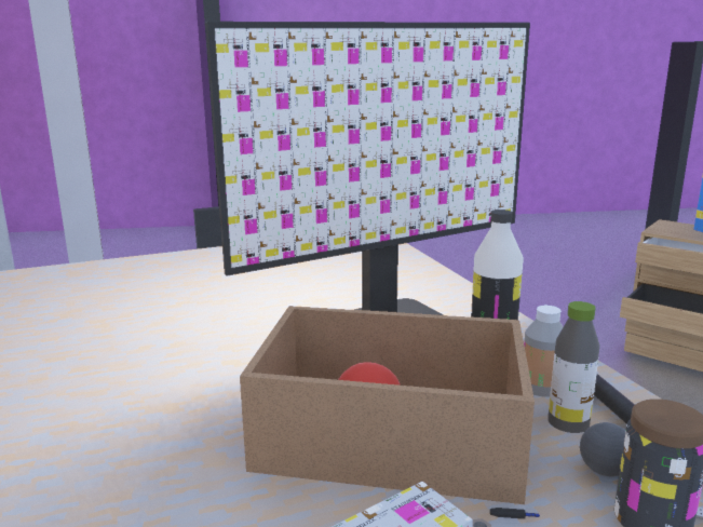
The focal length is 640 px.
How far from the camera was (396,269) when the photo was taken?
1059 millimetres

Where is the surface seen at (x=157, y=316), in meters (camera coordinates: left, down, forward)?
(0.348, 0.096, 1.129)

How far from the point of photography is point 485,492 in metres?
0.666

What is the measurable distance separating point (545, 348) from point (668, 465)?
277 mm

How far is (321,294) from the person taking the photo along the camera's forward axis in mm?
1231

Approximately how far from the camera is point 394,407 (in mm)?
653

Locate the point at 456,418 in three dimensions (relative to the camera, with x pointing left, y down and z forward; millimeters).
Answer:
(-105, 156, 644)

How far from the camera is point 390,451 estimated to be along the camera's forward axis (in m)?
0.670

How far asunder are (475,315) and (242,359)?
14.12 inches

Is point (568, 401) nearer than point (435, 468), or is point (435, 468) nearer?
point (435, 468)

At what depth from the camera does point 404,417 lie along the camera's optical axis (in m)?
0.654

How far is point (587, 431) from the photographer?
70.6 cm

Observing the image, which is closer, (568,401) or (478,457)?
(478,457)

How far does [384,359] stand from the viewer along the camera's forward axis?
33.44 inches

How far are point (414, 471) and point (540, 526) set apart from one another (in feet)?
0.433

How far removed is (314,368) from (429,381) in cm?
15.5

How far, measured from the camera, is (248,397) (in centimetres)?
68.0

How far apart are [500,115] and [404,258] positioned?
456mm

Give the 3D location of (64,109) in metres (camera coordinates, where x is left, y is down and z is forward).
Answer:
(1.013, -0.542, 2.217)

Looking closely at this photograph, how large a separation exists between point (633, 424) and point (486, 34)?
65.4 cm
